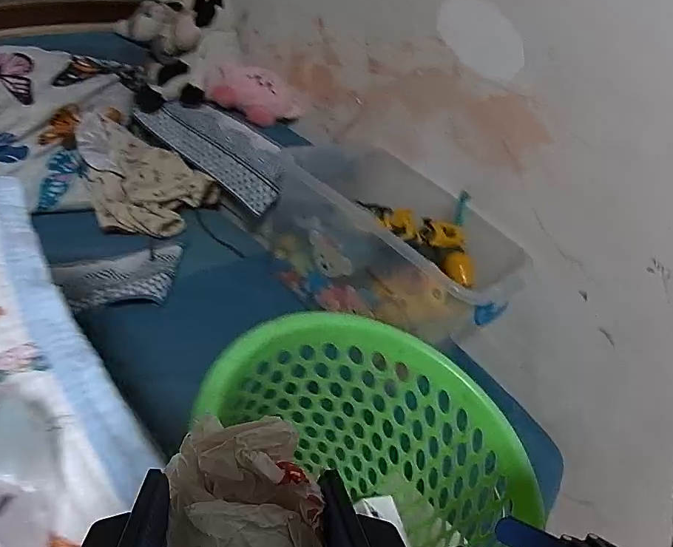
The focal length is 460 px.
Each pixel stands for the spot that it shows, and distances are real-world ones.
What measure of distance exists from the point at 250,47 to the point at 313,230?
2.263 feet

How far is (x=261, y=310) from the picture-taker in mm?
814

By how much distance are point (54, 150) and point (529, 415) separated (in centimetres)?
117.7

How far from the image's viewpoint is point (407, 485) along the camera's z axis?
0.404 m

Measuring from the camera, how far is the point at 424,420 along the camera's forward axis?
0.395 metres

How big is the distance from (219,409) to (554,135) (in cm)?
78.3

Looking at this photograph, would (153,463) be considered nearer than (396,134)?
Yes

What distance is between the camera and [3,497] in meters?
0.148

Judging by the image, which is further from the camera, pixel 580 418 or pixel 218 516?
pixel 580 418

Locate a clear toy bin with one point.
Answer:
[404, 241]

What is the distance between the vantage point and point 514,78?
0.776 metres

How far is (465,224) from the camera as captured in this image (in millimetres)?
891

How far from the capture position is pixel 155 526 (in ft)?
0.265

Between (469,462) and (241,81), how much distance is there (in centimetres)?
99.4

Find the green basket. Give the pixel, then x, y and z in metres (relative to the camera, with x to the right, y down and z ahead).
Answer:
(418, 344), at (0.072, 0.059, 0.384)

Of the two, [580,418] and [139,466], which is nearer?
[139,466]

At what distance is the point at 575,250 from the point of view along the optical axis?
0.778 meters

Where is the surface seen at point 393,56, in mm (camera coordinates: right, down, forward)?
(144, -482, 927)

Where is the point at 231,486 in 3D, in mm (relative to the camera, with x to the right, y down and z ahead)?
(-25, 53, 102)
